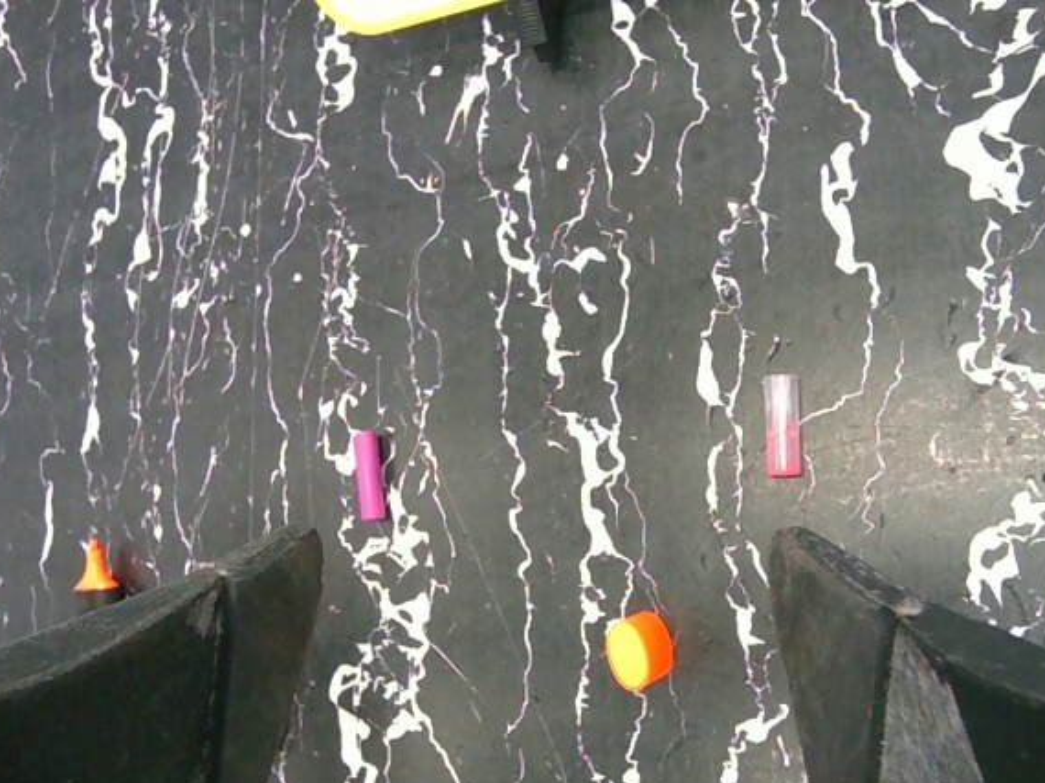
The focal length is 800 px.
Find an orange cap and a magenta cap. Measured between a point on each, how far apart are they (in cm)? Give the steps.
Orange cap: at (638, 651), depth ≈ 29.6 cm
Magenta cap: at (369, 475), depth ≈ 37.6 cm
Offset in the image plane ≈ 13.7 cm
Depth offset = 37.6 − 29.6 = 8.0 cm
Total distance = √(offset in the image plane² + depth offset²) = √(13.7² + 8.0²) = 15.9 cm
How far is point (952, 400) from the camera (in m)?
0.290
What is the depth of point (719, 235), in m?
0.329
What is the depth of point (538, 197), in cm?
36.3
